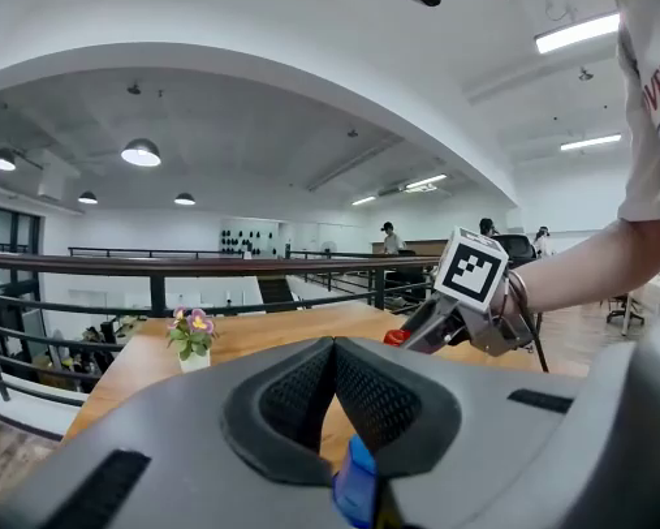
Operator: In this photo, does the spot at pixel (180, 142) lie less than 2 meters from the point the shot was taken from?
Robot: No
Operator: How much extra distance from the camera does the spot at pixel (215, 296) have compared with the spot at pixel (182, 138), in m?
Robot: 2.17 meters
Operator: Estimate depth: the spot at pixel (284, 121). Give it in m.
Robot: 2.75 meters
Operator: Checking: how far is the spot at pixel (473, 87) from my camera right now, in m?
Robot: 1.82 meters
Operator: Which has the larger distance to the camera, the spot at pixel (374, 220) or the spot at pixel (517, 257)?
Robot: The spot at pixel (374, 220)
